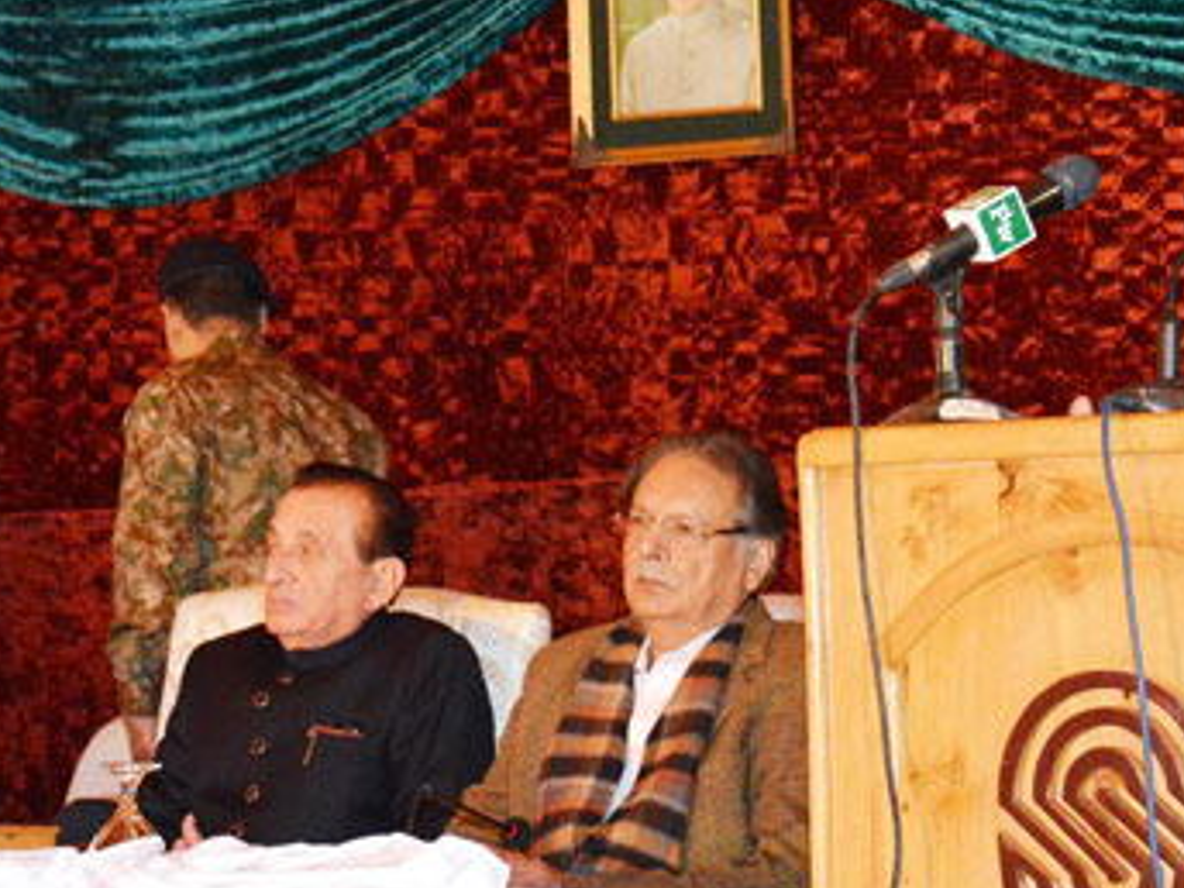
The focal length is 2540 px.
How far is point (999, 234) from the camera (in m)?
2.131
